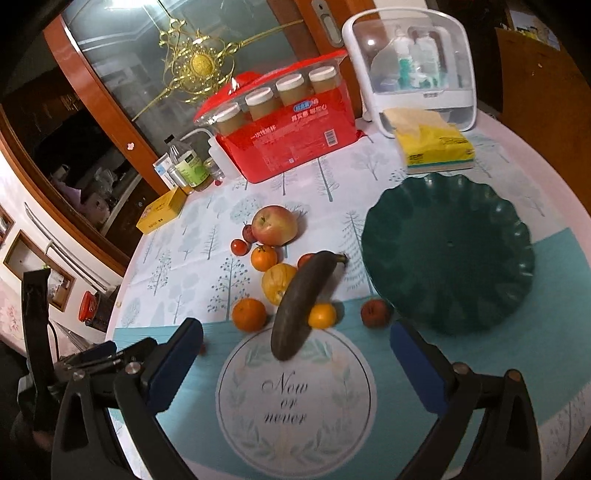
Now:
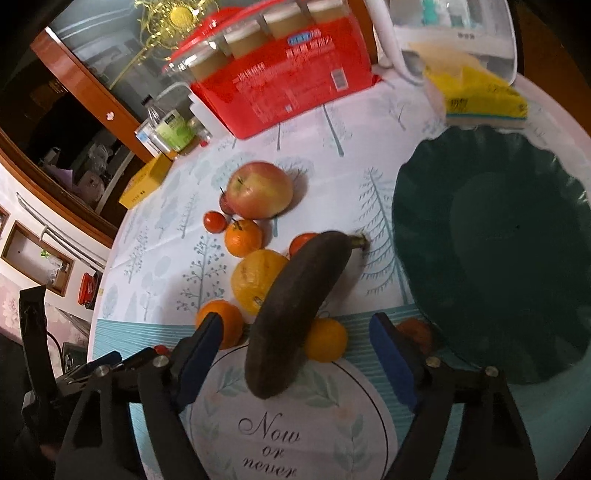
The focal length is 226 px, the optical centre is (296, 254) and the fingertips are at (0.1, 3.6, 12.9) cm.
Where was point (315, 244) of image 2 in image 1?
[315, 258]
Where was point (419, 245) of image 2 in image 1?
[380, 259]
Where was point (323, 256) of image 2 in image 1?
[320, 264]
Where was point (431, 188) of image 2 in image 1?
[389, 222]
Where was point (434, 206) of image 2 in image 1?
[390, 234]
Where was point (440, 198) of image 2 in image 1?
[395, 228]
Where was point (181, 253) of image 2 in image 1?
[208, 270]
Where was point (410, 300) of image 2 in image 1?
[374, 291]
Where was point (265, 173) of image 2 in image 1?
[281, 214]
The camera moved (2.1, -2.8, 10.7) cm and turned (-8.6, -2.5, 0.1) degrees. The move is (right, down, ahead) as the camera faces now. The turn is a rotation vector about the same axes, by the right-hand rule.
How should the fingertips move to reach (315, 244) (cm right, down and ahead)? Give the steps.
Match in image 1: (315, 258)
Lens distortion: small
Without the rotation = (315, 258) rotated by (8.6, 2.5, -0.1) degrees = (325, 224)
Disparity in y = 224 - 244 = -20 px
Pixels from centre = 224 - 254 = -30 px
Depth = (focal length × move down - pixels from centre × move ahead) / disparity = (226 × (-2.8) - (-30) × 10.7) / (-20) = (-632.8 - (-321)) / (-20) = -311.8 / (-20) = 15.6 cm
Right of the camera = (x - centre x) × depth / focal length = (315 - 296) × 15.6 / 226 = 1.3 cm
Down from the camera = (y - centre y) × depth / focal length = (244 - 254) × 15.6 / 226 = -0.7 cm
Offset = (right, down, depth) - fingertips = (1.3, -0.7, 15.6) - (0.1, 3.6, 12.9) = (1.2, -4.3, 2.7) cm
Would the fingertips close on that exact spot? no
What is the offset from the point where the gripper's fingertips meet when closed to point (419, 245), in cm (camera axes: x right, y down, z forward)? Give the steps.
Match in image 1: (380, 259)
Lens distortion: too large to triangulate
Estimated depth ≈ 14.6 cm
Right of the camera ≈ 8.9 cm
Down from the camera ≈ -0.6 cm
Offset = (right, down, depth) - fingertips = (8.9, -0.6, 14.6) - (0.1, 3.6, 12.9) = (8.8, -4.2, 1.7) cm
Would the fingertips close on that exact spot? no
